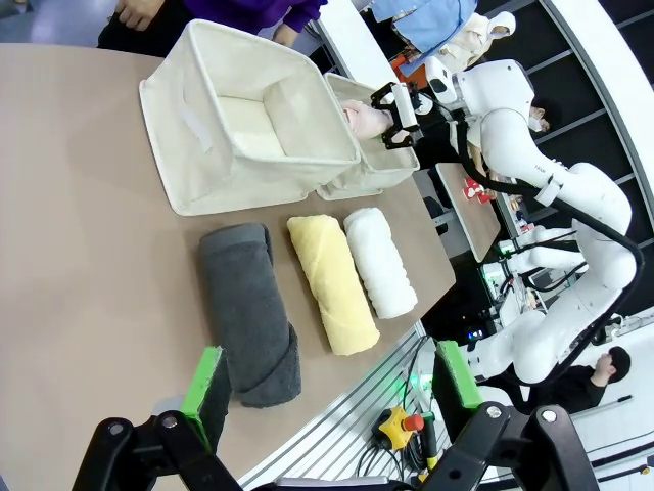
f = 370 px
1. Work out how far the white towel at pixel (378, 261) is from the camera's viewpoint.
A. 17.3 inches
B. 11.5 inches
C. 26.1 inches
C. 26.1 inches
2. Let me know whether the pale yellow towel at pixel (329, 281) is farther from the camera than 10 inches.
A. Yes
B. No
A. Yes
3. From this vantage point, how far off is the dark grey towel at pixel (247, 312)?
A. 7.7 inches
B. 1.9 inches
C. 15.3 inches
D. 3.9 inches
C. 15.3 inches
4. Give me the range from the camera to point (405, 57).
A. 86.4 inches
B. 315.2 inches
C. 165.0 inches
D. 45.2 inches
A. 86.4 inches
